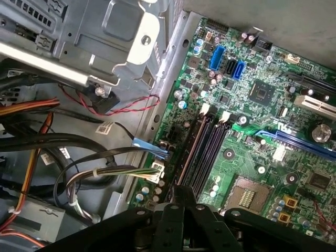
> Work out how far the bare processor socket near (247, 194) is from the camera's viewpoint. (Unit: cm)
22.5 cm.
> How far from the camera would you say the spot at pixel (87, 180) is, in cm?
23.2 cm.
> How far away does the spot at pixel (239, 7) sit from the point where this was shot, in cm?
17.0 cm.
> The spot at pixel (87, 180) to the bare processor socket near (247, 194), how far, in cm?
17.9 cm.
